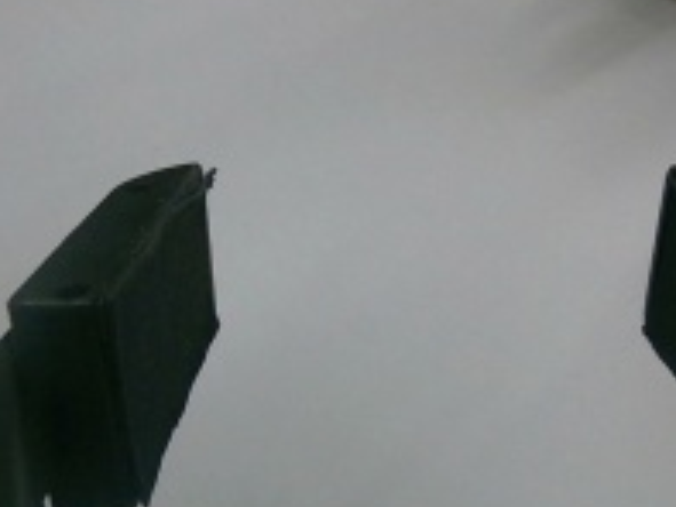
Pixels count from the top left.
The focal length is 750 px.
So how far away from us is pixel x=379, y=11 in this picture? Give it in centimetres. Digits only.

37.5

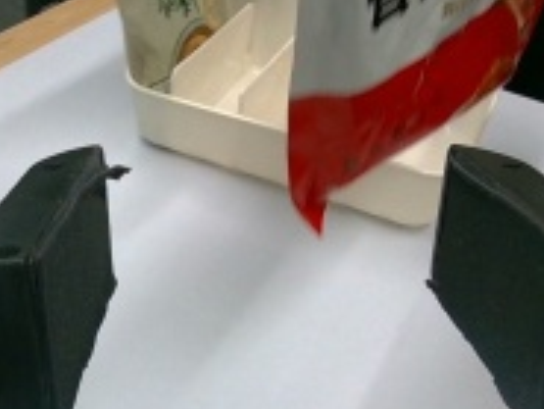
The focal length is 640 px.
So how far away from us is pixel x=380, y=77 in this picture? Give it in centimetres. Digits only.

23.9

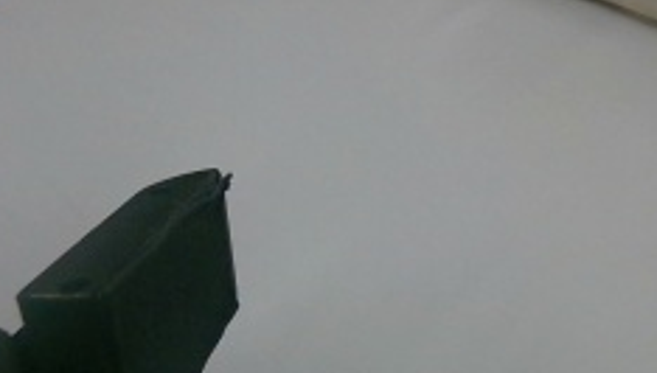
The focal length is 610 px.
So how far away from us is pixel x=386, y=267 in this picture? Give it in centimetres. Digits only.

24.9

